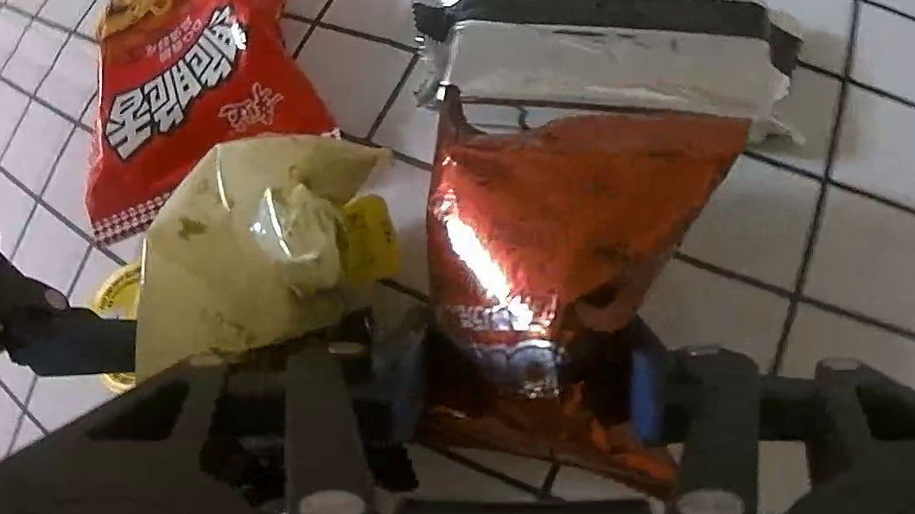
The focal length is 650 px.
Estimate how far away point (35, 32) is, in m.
0.264
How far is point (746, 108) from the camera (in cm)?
17.7
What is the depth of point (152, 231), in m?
0.136
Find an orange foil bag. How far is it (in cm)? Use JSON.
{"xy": [555, 225], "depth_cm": 11.9}
